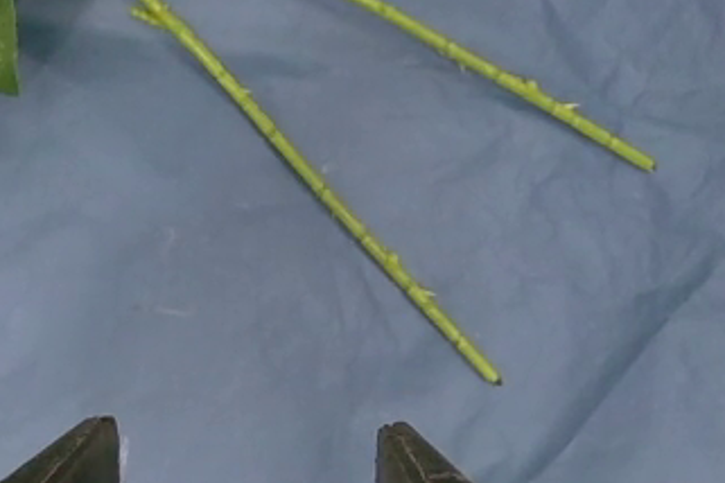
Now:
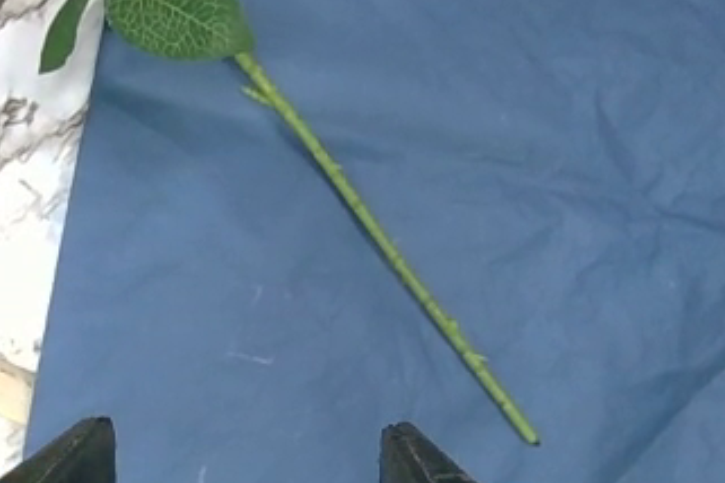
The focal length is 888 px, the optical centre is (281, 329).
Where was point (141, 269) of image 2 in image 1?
[33, 226]
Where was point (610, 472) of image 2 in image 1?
[582, 408]
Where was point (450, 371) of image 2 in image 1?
[396, 311]
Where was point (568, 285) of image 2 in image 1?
[522, 204]
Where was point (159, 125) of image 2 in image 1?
[38, 58]
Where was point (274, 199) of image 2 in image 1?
[179, 133]
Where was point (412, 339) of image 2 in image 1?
[350, 279]
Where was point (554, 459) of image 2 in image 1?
[519, 398]
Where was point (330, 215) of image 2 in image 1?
[246, 146]
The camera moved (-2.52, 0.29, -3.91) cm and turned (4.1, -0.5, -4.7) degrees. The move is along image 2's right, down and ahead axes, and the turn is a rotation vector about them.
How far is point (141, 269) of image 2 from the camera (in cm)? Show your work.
In image 1: (33, 226)
Lens distortion: small
Corrected for the turn = (33, 226) rotated by (-4.1, 0.5, 4.7) degrees = (49, 271)
Parallax in x = 49 − 141 = -92 px
Pixels from centre = 49 − 281 = -232 px
Depth = (focal length × move right − pixels from centre × move ahead) / parallax = (888 × (-2.52) − (-232) × (-3.91)) / (-92) = (-2237.76 − 907.12) / (-92) = -3144.88 / (-92) = 34.2 cm
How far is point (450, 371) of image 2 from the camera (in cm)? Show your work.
In image 1: (396, 311)
Lens distortion: small
Corrected for the turn = (396, 311) rotated by (-4.1, 0.5, 4.7) degrees = (403, 384)
Parallax in x = 403 − 450 = -47 px
Pixels from centre = 403 − 281 = 122 px
Depth = (focal length × move right − pixels from centre × move ahead) / parallax = (888 × (-2.52) − 122 × (-3.91)) / (-47) = (-2237.76 − (-477.02)) / (-47) = -1760.74 / (-47) = 37.5 cm
